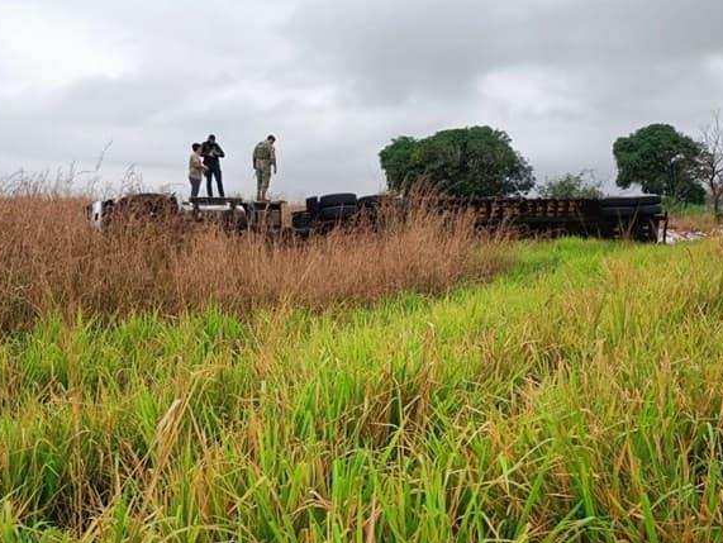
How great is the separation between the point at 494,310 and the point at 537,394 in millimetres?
1885

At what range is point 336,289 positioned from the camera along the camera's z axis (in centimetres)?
502

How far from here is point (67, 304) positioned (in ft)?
13.1

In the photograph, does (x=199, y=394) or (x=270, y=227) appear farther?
(x=270, y=227)

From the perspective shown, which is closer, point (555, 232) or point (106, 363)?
point (106, 363)

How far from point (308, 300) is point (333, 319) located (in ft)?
1.83

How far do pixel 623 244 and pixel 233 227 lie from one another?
681 centimetres

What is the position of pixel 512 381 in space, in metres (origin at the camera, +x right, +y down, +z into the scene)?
(0.56, 0.41, 2.21)

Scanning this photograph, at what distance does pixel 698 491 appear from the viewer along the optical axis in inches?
59.2

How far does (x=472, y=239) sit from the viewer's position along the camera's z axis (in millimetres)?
8540

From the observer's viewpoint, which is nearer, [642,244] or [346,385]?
[346,385]

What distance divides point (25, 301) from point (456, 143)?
32.5 m

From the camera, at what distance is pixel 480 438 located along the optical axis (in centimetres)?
167

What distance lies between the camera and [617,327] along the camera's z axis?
288cm

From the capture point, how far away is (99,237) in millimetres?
4895

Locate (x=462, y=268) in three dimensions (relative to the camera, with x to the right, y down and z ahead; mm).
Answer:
(1186, -30, 6889)

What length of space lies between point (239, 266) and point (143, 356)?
209 cm

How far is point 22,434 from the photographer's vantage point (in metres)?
1.86

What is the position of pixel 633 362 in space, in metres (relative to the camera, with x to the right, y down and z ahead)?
(1.01, 0.34, 2.20)

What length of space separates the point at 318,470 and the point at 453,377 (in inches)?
36.2

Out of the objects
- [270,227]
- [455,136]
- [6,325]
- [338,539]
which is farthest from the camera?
[455,136]

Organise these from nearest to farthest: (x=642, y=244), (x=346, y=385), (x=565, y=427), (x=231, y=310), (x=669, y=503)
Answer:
(x=669, y=503) < (x=565, y=427) < (x=346, y=385) < (x=231, y=310) < (x=642, y=244)

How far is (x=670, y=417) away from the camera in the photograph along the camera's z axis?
1596mm
